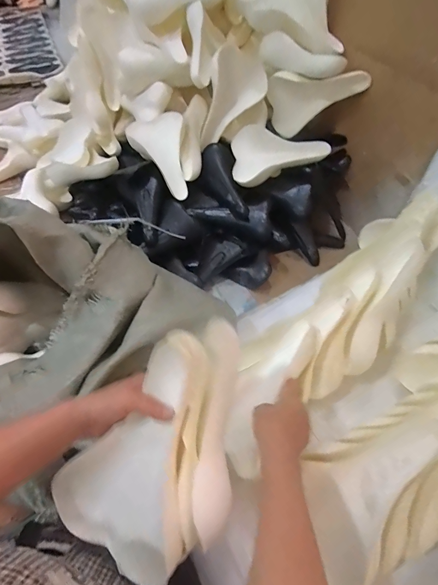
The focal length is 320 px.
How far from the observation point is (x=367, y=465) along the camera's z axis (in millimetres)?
451

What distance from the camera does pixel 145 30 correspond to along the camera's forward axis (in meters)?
0.92

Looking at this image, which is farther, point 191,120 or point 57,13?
point 57,13

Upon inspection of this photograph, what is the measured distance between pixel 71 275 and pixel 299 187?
64.8cm

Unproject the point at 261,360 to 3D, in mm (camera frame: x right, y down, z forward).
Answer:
(73, 116, 555)

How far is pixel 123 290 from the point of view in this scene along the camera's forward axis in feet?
2.00

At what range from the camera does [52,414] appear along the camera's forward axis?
1.167ft

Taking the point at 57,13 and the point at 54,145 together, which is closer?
the point at 54,145

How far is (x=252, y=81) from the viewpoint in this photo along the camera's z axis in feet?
2.89

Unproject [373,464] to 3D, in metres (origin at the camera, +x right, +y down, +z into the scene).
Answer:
(0.213, 0.238, 0.448)

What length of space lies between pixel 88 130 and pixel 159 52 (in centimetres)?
31.8

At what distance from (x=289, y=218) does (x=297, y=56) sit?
40.8cm

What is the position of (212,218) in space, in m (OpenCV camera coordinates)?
(-0.019, -0.205, 0.902)

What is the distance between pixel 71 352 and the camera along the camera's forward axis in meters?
0.56

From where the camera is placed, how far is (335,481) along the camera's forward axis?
0.46 metres

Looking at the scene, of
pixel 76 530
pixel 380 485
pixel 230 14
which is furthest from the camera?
pixel 230 14

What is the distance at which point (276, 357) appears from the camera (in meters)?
0.55

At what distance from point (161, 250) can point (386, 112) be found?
677 mm

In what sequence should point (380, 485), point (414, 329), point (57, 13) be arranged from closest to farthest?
point (380, 485) → point (414, 329) → point (57, 13)

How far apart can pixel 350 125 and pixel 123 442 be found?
958 millimetres

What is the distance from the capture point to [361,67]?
32.78 inches

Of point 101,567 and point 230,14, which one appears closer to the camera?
point 101,567

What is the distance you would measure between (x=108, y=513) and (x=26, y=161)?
1.18 meters
